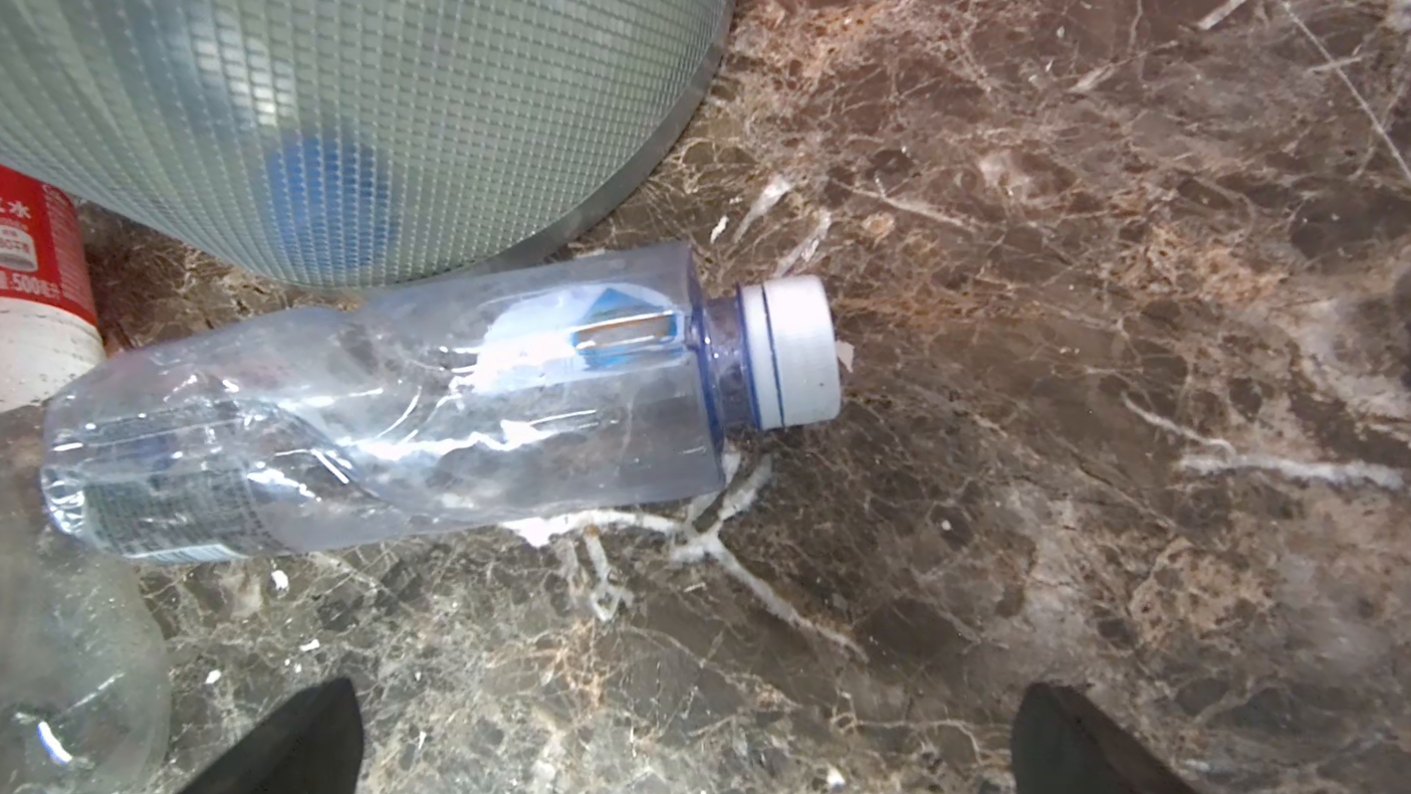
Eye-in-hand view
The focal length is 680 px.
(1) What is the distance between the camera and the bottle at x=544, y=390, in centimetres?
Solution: 13.9 centimetres.
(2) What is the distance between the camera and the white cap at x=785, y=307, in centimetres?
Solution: 14.5 centimetres.
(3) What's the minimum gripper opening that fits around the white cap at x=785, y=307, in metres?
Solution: 0.018 metres.
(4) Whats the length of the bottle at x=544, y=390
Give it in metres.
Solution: 0.178 metres.
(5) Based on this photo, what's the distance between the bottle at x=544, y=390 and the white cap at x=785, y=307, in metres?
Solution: 0.053 metres.
